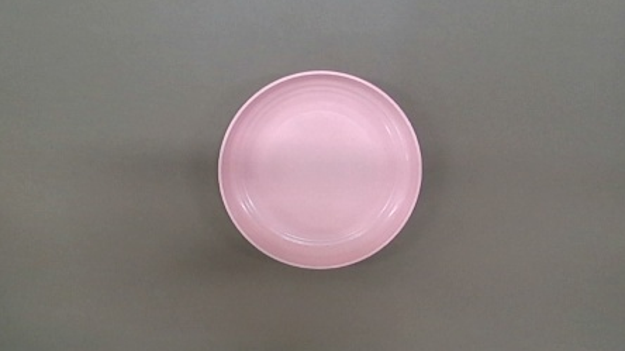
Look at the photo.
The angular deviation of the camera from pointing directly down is 14 deg.
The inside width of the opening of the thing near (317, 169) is 18.6 cm.
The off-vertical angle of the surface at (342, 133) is 89 deg.
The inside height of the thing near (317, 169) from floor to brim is 2.0 cm.
